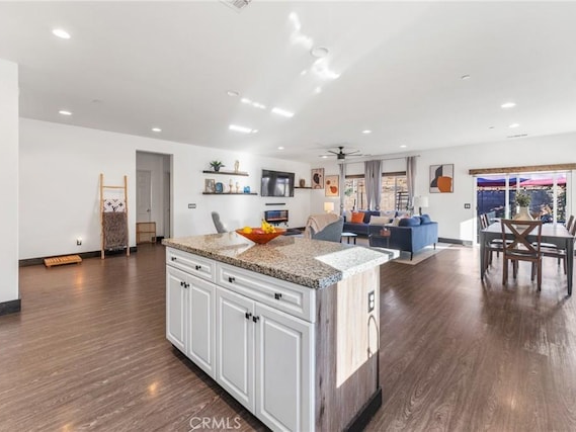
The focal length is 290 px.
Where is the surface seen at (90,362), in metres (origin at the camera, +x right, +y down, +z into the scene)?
(-1.53, 1.14, 2.25)

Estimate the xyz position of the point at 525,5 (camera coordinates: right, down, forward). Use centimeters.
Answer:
(177, -156, 210)

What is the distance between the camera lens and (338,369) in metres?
1.45

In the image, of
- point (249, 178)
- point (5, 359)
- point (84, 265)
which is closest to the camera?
point (5, 359)

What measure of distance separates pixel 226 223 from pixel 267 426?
7.44m

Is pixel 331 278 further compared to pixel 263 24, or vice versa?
pixel 263 24

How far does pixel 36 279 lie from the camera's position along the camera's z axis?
14.7 ft

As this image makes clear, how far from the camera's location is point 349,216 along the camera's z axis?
30.7 feet

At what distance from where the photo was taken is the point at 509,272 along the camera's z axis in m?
4.87

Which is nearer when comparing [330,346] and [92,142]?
[330,346]

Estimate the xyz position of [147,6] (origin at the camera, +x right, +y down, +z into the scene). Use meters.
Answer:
(-1.07, -1.59, 2.20)

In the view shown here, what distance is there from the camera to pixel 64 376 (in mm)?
2070

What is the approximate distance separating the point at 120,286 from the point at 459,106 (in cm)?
573

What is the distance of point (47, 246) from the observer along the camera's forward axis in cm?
566

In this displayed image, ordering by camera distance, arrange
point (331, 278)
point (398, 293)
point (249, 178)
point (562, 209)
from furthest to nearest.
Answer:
point (249, 178), point (562, 209), point (398, 293), point (331, 278)

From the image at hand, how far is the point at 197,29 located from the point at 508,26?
2622 millimetres

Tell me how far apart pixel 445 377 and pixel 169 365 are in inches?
80.4

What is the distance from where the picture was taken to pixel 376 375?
5.82 ft

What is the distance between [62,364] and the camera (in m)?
2.22

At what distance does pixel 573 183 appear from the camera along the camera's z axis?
6308 millimetres

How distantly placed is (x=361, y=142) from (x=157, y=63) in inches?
207

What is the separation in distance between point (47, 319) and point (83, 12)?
2.93 meters
